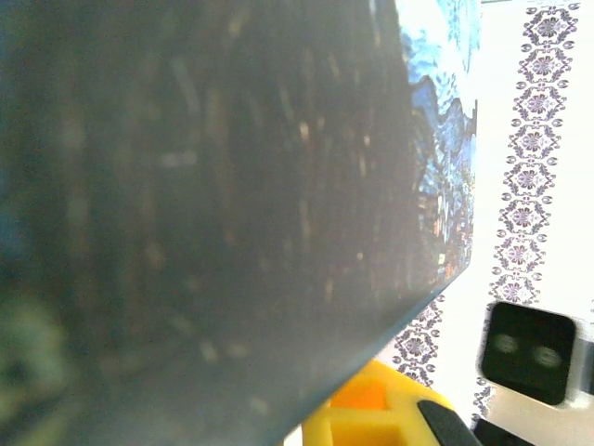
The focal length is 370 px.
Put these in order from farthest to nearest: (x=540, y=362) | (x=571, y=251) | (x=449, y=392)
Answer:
(x=449, y=392), (x=571, y=251), (x=540, y=362)

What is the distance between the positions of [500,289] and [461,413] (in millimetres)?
211

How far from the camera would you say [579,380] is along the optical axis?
0.521 feet

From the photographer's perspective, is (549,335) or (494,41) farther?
(494,41)

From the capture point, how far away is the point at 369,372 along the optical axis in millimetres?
74

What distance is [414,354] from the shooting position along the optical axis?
61.2 cm

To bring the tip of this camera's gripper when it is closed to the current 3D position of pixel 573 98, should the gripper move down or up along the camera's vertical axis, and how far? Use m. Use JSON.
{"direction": "up", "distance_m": 0.227}

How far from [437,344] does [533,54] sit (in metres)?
0.487

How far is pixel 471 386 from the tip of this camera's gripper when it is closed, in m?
0.608

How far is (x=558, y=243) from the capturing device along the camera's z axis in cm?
54.6

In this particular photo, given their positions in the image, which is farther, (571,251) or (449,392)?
(449,392)

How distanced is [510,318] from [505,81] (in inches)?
21.40

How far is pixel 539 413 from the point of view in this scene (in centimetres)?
16.5

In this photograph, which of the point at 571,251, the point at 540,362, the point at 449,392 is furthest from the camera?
the point at 449,392

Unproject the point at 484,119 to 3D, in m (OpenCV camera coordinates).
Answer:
(0.316, -0.174, 0.593)

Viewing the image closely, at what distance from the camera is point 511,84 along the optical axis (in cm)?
58.0

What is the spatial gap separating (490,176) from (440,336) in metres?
0.274

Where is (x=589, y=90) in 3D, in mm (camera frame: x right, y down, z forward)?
(447, -202, 540)

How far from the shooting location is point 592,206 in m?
0.532

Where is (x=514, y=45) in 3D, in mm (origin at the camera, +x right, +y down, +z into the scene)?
(360, -291, 580)

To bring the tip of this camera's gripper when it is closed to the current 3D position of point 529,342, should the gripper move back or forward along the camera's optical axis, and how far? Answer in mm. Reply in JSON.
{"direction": "forward", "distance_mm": 80}

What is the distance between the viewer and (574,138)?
54.5 centimetres

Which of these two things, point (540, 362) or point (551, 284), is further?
point (551, 284)

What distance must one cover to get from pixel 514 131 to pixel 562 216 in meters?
0.150

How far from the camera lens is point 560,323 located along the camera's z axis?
6.60 inches

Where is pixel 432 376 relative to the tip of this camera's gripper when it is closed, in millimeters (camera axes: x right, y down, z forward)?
(233, 215, 507)

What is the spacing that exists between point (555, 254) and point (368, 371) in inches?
24.04
